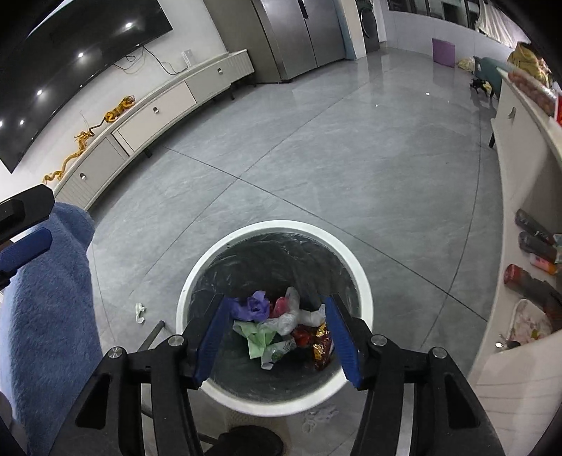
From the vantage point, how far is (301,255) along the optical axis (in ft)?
1.036

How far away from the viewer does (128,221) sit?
0.934m

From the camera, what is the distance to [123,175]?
4.327 feet

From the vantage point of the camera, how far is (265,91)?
4.695 ft

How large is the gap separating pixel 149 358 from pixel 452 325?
0.570 m

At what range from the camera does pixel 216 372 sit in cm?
22.7

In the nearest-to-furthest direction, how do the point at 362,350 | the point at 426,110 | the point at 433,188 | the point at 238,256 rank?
1. the point at 362,350
2. the point at 238,256
3. the point at 433,188
4. the point at 426,110

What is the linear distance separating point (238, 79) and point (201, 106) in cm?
38.4

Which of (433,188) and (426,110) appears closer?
(433,188)

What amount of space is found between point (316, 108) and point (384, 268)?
0.952m

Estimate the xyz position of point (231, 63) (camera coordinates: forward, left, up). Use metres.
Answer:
(1.303, 0.371, 1.302)

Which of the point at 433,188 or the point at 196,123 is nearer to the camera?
the point at 433,188

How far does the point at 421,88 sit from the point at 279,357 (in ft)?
5.729

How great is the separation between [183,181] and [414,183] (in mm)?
978

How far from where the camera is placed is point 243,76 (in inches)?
57.71

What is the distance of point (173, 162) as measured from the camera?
44.39 inches

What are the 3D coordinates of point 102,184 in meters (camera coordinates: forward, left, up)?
(1.052, 1.170, 0.318)

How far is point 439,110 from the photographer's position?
2.787 ft

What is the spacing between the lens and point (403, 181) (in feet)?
2.060

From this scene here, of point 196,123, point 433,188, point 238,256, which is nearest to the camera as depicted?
point 238,256

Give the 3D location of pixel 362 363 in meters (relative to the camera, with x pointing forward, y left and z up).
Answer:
(0.065, -0.031, -0.050)

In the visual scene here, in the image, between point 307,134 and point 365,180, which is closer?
point 365,180

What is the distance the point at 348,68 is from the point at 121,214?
6.790ft
